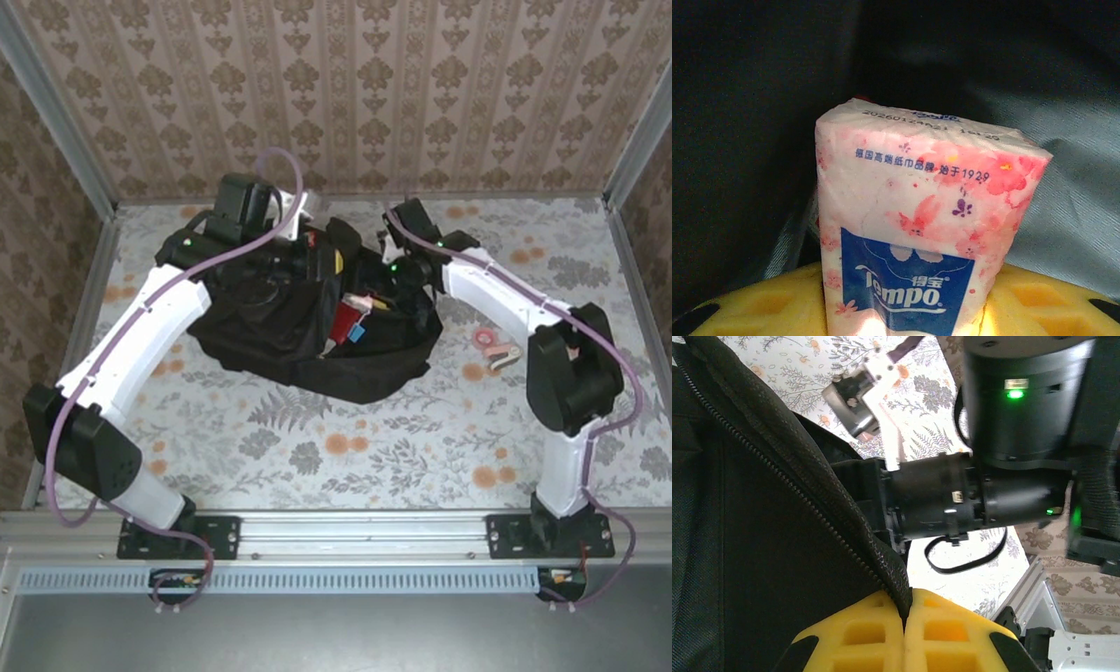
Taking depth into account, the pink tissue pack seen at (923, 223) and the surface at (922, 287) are 0.7 inches apart.
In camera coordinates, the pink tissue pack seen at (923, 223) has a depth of 2.3 inches.
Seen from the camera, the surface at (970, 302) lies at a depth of 2.5 inches.
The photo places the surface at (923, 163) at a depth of 2.2 inches.
